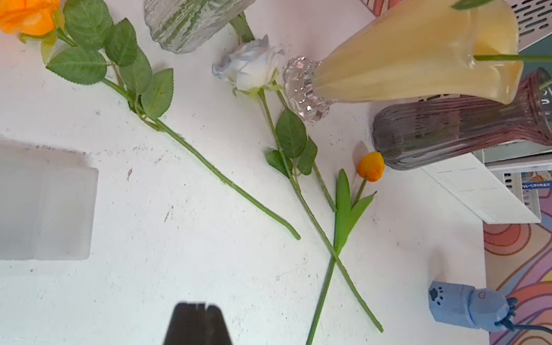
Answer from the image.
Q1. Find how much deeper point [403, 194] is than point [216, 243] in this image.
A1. about 28.7 cm

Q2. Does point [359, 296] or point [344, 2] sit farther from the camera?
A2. point [344, 2]

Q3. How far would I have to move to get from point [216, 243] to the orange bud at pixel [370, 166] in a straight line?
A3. about 29.1 cm

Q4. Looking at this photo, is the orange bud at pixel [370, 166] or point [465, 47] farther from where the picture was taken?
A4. the orange bud at pixel [370, 166]

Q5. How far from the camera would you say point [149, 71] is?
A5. about 32.0 cm

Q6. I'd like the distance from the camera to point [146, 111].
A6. about 33.1 cm

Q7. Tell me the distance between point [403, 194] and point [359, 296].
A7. about 20.5 cm

